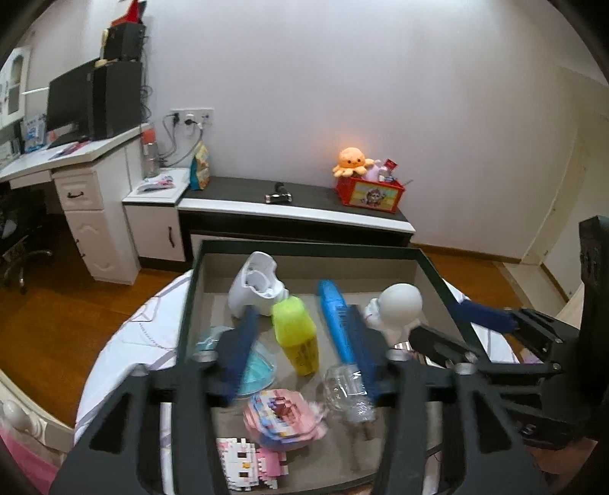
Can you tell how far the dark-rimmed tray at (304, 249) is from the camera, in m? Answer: It's roughly 0.263 meters from the lens.
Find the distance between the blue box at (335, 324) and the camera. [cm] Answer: It's 22.9 centimeters away.
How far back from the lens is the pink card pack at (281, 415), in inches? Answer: About 5.3 inches.
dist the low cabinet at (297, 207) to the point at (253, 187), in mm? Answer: 283 millimeters
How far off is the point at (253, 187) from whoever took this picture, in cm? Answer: 118.6 centimeters or so.
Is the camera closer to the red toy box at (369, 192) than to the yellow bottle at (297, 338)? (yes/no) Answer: No.
